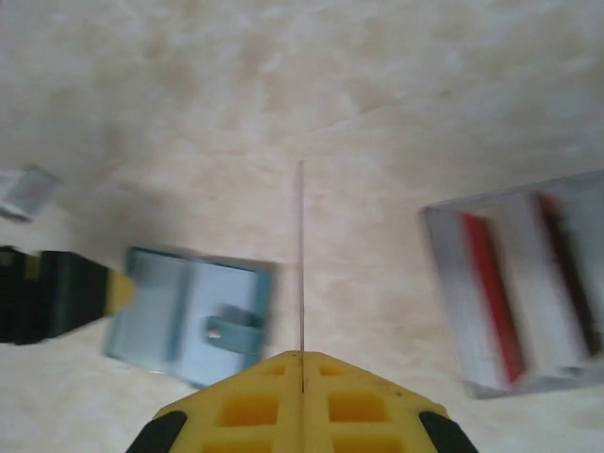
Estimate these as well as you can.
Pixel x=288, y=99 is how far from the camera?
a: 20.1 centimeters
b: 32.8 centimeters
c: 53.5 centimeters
b: 32.8 centimeters
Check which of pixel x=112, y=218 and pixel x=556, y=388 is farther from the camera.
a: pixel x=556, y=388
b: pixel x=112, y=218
b: pixel x=112, y=218
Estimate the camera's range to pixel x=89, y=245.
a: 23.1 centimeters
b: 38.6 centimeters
b: 38.6 centimeters
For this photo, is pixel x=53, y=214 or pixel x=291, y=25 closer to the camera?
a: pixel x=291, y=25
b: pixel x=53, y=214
a: pixel x=291, y=25
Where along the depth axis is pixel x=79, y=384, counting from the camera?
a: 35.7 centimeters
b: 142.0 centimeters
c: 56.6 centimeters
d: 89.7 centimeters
a: 35.7 centimeters
